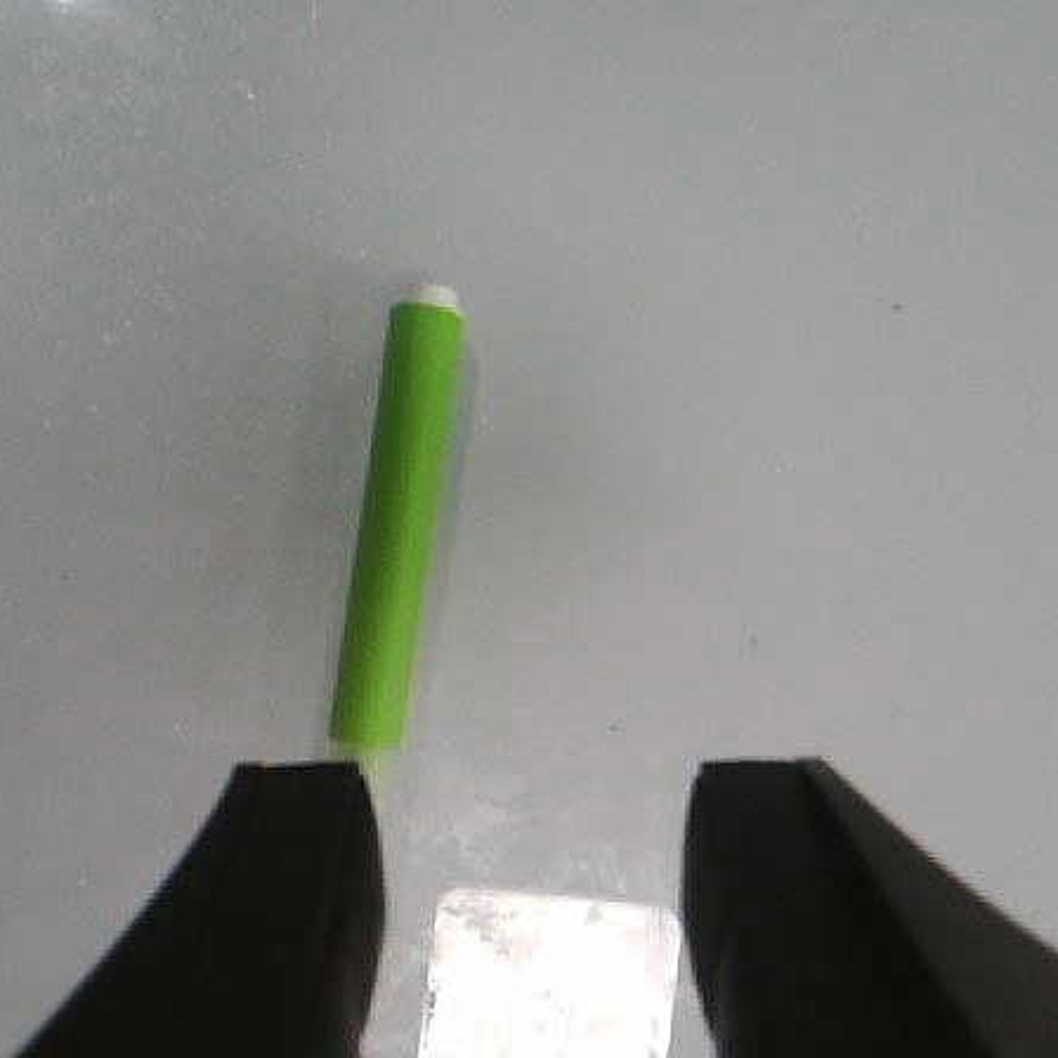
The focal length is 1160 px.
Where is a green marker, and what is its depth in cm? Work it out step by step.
Position in the image: (421, 371)
Opposite edges: (359, 520), (434, 531)
Size in pixels = sqrt((434 - 359)^2 + (531 - 520)^2) = 76 px
Real size: about 1.6 cm
Distance from the camera = focal length * real size / size in pixels = 1160 * 1.6 / 76 = 24.4 cm
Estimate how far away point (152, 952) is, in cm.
8.5
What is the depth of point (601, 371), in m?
0.26
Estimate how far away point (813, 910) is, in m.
0.09
